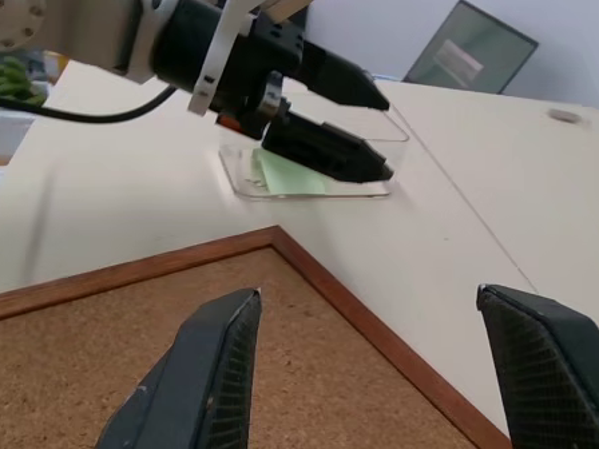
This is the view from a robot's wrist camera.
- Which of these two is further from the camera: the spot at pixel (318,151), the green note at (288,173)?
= green note at (288,173)
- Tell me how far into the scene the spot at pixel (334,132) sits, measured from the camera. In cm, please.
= 30.5
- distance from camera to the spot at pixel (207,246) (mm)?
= 336
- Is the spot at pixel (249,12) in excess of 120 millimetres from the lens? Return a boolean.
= True
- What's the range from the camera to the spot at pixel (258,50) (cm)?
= 26.4
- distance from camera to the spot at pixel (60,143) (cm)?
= 44.1
